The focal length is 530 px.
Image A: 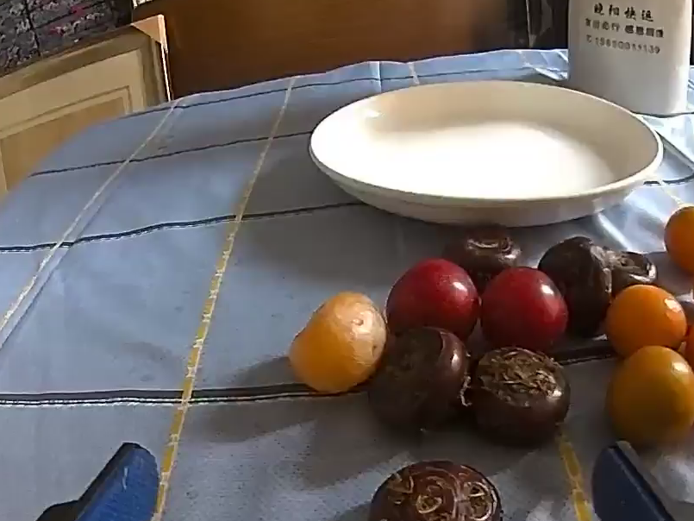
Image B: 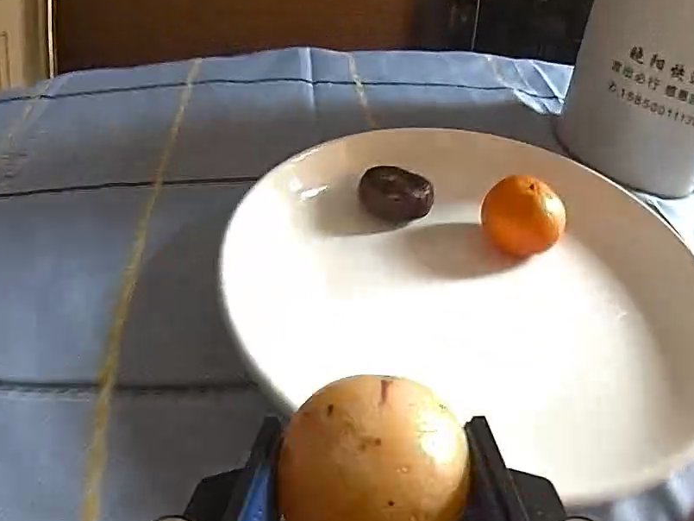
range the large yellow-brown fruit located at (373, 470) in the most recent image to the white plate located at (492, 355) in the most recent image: 15.3 cm
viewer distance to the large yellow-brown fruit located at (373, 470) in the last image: 9.7 cm
